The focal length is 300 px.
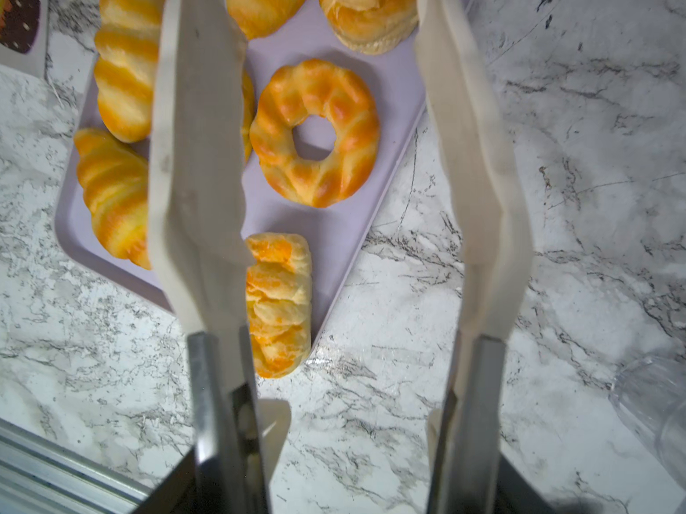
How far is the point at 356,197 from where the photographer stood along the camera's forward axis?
0.25 meters

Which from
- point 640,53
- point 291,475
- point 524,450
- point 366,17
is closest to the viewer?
point 366,17

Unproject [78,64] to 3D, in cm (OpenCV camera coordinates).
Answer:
(-24.1, -16.4, 26.5)

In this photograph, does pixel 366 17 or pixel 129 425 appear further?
pixel 129 425

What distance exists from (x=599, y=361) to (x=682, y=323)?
2.75 inches

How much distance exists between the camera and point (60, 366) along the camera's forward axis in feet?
1.05

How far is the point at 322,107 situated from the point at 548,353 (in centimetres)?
27.6

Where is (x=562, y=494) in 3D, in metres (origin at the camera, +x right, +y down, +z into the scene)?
(0.206, 0.208, 0.282)

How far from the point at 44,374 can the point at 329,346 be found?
31.0cm

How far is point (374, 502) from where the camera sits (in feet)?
1.00

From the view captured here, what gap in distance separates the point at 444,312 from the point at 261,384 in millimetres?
188

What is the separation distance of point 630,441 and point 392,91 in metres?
0.36

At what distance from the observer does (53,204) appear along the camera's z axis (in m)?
0.29

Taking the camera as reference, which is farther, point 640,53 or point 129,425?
point 129,425

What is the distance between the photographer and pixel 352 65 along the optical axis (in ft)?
0.78

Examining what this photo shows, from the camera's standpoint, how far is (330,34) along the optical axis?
9.25 inches

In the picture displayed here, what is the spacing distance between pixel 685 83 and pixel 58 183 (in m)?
0.54

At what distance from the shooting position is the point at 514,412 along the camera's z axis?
273 millimetres

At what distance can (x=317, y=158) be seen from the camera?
0.25 metres

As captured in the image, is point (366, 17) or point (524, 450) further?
point (524, 450)

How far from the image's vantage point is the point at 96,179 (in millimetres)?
235

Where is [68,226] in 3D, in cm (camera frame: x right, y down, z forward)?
(-26.5, -2.8, 28.8)

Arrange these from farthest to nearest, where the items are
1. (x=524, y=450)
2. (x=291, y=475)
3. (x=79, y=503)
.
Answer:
1. (x=79, y=503)
2. (x=291, y=475)
3. (x=524, y=450)
